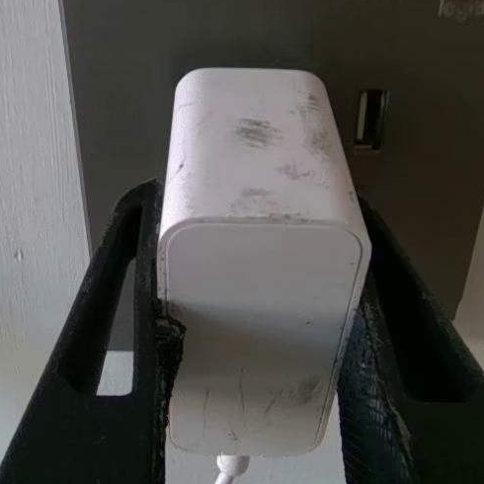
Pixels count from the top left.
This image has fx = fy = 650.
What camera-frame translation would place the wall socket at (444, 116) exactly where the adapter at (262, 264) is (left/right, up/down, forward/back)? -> 3.9cm left, then 2.7cm down, then 3.3cm back
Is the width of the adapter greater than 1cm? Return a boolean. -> True
